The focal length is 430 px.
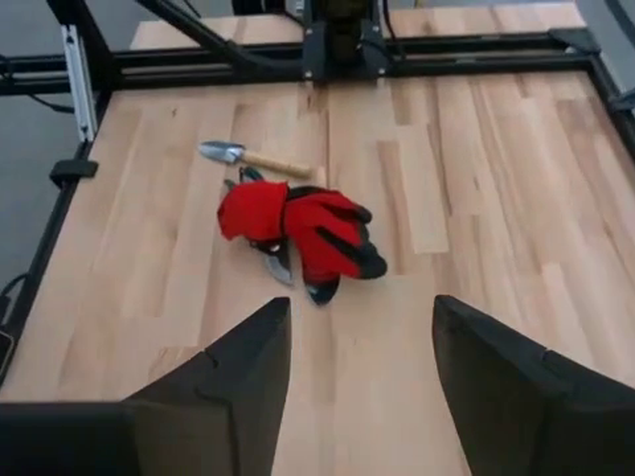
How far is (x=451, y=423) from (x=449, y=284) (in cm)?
14.2

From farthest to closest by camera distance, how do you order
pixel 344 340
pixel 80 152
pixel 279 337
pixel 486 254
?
pixel 80 152
pixel 486 254
pixel 344 340
pixel 279 337

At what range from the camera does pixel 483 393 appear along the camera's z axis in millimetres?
79

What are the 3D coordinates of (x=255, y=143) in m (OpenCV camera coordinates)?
(-0.084, -0.130, 0.592)

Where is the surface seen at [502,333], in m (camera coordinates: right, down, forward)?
(0.036, 0.019, 0.082)

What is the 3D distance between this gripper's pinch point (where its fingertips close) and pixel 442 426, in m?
0.34

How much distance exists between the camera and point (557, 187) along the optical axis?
52.4 centimetres

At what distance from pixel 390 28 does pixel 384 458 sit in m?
0.61

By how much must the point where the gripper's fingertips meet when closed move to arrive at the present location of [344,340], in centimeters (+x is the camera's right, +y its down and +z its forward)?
(1.6, 8.5, 32.8)

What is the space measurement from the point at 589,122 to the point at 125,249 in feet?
2.07

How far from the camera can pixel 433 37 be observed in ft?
2.18

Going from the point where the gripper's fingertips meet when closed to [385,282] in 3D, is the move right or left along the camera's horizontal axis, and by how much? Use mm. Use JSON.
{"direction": "right", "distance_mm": 62}

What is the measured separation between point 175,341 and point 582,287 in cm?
43.6

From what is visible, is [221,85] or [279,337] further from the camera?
[221,85]

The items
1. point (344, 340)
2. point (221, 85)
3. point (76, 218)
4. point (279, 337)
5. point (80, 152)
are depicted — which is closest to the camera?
point (279, 337)

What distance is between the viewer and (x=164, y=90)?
66.2cm

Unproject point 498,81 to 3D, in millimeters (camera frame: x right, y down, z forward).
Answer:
(269, -233, 631)

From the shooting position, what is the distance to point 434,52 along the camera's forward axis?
665 millimetres

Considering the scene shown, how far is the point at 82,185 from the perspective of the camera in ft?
1.86

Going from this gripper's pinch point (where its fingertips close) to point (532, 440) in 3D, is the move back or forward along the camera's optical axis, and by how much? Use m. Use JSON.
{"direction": "back", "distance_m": 0.045}

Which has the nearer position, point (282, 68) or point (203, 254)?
point (203, 254)

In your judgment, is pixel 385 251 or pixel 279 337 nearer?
pixel 279 337

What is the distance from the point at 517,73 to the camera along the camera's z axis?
63.8 centimetres

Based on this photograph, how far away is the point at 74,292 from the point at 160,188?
6.40 inches

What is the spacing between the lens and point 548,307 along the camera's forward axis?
1.450ft

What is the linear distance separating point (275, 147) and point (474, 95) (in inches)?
11.75

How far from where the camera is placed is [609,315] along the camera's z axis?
43.4 centimetres
